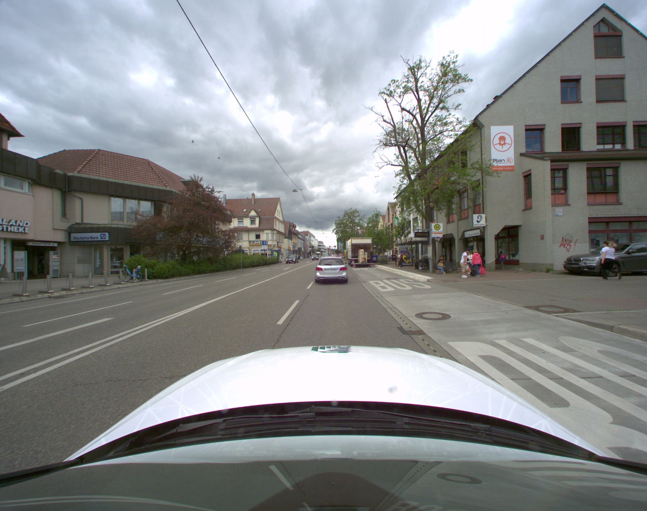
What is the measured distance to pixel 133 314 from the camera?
6.53 metres

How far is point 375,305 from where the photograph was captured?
7279mm

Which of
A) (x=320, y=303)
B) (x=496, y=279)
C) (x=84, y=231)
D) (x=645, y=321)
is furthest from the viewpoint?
(x=84, y=231)

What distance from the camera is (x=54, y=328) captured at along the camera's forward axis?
209 inches

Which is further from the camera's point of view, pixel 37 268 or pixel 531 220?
pixel 37 268

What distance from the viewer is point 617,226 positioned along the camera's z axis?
49.4 feet

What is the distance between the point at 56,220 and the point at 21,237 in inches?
126

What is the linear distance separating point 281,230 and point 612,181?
55.1 metres

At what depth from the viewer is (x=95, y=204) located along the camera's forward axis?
20.5 m

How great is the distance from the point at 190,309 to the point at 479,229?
18.5 meters

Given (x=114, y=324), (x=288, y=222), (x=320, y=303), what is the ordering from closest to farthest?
(x=114, y=324), (x=320, y=303), (x=288, y=222)

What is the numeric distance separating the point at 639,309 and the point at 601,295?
2163 millimetres

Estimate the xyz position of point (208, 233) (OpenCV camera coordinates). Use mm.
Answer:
(-11485, -1943, 23211)

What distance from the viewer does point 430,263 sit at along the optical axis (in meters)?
16.2

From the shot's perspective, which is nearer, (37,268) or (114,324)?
(114,324)

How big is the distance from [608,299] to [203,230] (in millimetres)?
23086

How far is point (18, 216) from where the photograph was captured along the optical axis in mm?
15969

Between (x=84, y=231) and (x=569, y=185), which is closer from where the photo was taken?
(x=569, y=185)

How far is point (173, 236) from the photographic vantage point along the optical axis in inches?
744

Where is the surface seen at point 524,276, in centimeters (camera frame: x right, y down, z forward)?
(1026, 117, 1262)

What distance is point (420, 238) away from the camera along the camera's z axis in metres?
19.6

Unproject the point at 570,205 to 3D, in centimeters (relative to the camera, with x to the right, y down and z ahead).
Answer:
(1450, -286, 1450)

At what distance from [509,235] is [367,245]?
65.0ft
